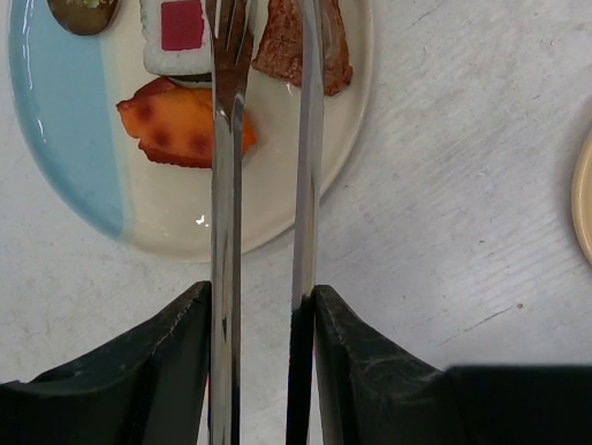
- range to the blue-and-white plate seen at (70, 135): 0.261m
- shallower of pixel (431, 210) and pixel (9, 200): pixel (431, 210)
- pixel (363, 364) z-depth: 0.079m
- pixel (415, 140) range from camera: 0.214m
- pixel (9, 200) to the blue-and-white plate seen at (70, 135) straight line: 0.077m
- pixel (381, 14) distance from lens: 0.209m
